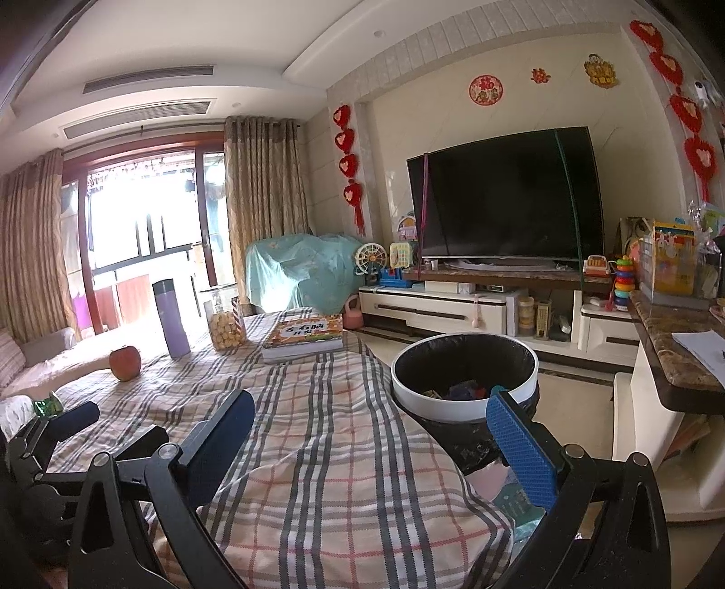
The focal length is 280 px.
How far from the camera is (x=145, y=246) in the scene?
2913mm

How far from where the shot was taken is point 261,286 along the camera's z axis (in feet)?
7.72

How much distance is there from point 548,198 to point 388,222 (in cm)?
138.0

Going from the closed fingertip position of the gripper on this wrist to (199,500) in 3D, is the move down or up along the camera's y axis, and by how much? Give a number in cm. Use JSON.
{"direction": "down", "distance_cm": 1.8}

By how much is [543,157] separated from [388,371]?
4.511 feet

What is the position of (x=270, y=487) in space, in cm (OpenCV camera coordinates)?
(-9.1, 16.5, 21.2)

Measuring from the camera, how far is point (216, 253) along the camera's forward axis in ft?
8.17

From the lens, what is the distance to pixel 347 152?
218.3cm

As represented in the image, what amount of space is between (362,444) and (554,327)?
1438mm

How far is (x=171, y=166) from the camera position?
2586mm

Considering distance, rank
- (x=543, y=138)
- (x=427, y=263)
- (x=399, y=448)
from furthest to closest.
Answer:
(x=427, y=263), (x=543, y=138), (x=399, y=448)

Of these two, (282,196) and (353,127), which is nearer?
(353,127)

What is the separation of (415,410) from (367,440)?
0.07 m

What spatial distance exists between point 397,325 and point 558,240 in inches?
47.92

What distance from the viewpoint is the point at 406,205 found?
6.837 ft

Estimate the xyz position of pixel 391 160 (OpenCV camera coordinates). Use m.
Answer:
(0.191, -1.241, 2.051)

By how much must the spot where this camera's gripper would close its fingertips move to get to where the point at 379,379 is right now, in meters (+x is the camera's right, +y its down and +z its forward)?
(0.013, 0.055, 0.238)

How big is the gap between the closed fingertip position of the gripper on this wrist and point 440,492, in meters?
0.14

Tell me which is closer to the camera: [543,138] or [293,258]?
[543,138]

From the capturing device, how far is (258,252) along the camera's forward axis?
2.35m

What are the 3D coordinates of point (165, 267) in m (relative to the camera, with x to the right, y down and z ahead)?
(-2.884, -0.631, 3.175)

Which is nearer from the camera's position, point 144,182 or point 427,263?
point 427,263

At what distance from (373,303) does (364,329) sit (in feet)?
0.70

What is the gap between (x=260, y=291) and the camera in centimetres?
238.2

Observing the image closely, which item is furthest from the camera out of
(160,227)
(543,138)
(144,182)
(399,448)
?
(160,227)

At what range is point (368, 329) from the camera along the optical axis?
2130 millimetres

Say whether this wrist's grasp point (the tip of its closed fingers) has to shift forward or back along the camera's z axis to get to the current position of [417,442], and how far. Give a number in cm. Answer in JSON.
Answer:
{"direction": "forward", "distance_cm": 11.8}
